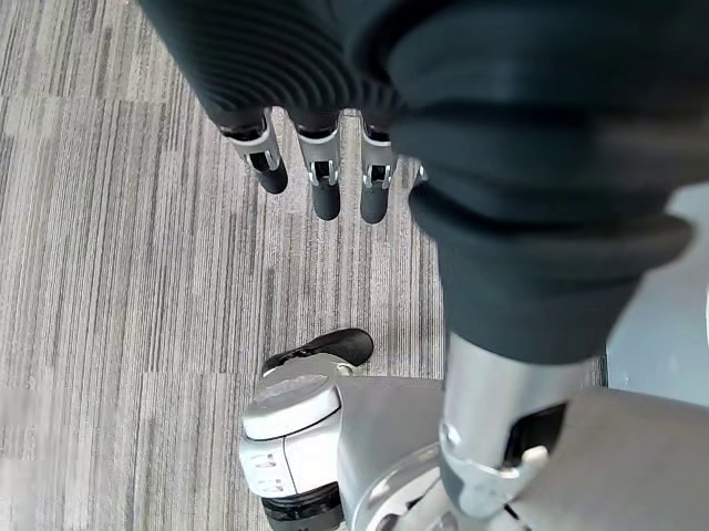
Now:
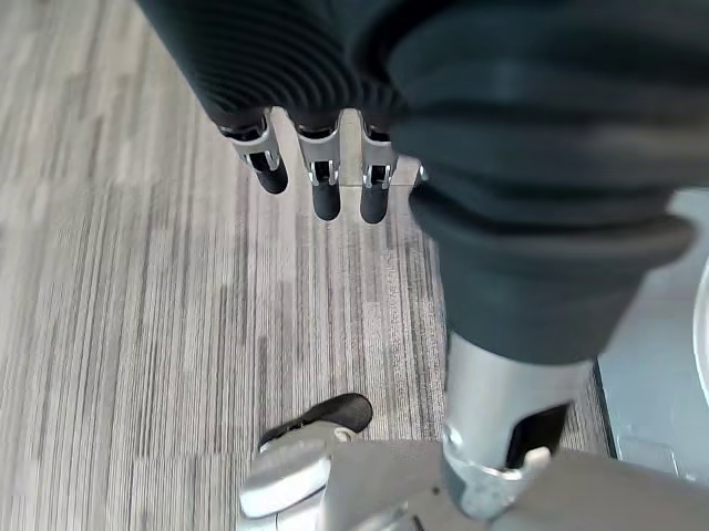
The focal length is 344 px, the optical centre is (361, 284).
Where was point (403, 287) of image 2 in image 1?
[413, 229]
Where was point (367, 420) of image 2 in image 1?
[367, 355]
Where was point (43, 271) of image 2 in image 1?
[54, 186]
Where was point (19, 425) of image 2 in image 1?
[33, 334]
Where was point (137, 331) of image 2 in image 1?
[147, 252]
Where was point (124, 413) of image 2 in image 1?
[134, 329]
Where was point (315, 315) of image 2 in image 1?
[322, 251]
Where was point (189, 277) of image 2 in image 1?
[199, 202]
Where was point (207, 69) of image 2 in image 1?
on the gripper
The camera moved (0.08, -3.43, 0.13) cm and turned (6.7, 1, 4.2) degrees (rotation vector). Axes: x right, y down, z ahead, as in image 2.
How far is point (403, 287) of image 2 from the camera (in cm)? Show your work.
Same point in image 1: (413, 229)
Lens distortion: small
Corrected for the turn = (413, 229) rotated by (-6.7, -1, -4.2) degrees = (404, 266)
Shift in y = 266 − 287 = -21 px
Pixels from centre = 266 − 284 = -18 px
Depth = (focal length × move down − pixels from centre × move ahead) ÷ shift = (344 × (-3.43) − (-18) × 0.13) ÷ (-21) = (-1179.92 − (-2.34)) ÷ (-21) = -1177.58 ÷ (-21) = 56.1 cm
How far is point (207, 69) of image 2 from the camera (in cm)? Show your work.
Same point in image 1: it moves with the camera, so can't triangulate
Estimated depth ≈ 7.7 cm
